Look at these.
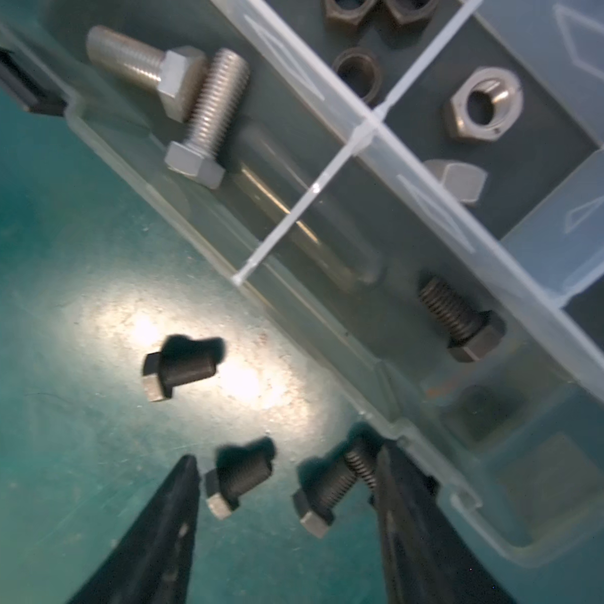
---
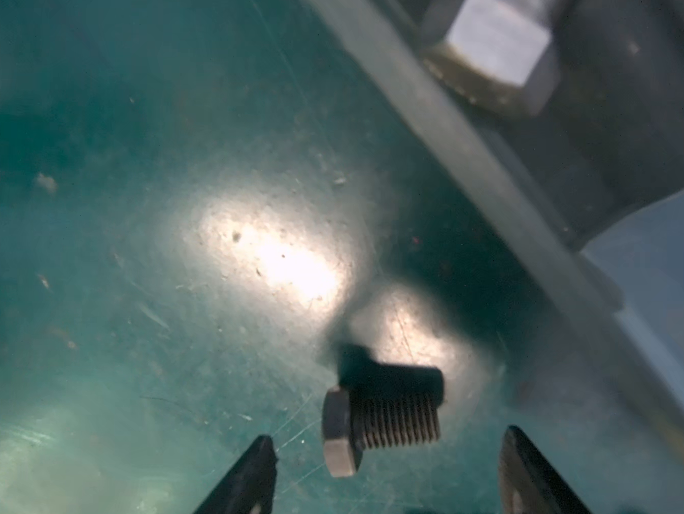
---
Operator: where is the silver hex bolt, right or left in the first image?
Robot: left
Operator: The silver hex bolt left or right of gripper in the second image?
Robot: right
